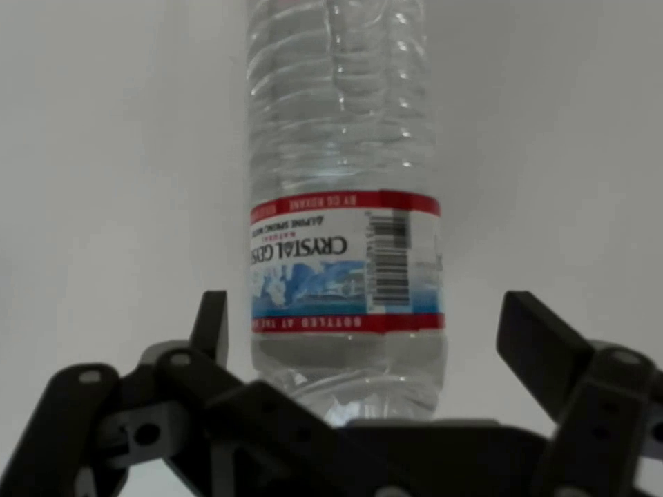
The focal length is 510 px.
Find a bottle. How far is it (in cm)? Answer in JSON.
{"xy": [347, 315], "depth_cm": 14.0}
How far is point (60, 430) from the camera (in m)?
0.09
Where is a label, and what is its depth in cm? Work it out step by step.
Position in the image: (344, 244)
Opposite edges: (251, 266), (440, 259)
Size in the image = sqrt((440 - 251)^2 + (266 - 259)^2) = 189 px
Actual size: about 5.8 cm
Distance = focal length * actual size / size in the image = 510 * 5.8 / 189 = 15.7 cm
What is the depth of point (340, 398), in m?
0.14
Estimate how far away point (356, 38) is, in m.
0.17
